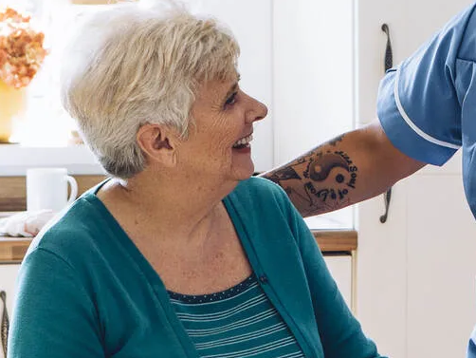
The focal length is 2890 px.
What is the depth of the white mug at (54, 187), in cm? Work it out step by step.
Opposite edges: (25, 190), (77, 190)
Real span ≈ 10.1 cm
Span in the image = 77 - 25 = 52 px
Distance = focal length * real span / span in the image = 2890 * 10.1 / 52 = 561.3 cm
